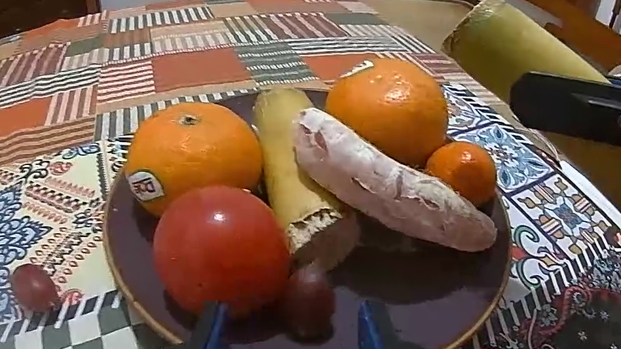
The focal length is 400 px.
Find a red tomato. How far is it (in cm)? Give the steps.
Location: (220, 245)
Endpoints: (190, 190), (249, 312)
Size in the image = √((249 − 190)² + (312 − 190)²) = 136 px
Physical size ≈ 4.7 cm
Depth = focal length × physical size ÷ size in the image = 400 × 4.7 ÷ 136 = 13.8 cm
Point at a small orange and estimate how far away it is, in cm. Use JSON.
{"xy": [190, 145], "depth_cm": 16.0}
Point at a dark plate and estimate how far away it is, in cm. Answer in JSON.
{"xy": [438, 293], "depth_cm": 16.1}
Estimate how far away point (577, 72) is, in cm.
10.8
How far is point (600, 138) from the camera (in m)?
0.094
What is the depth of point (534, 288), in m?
0.184
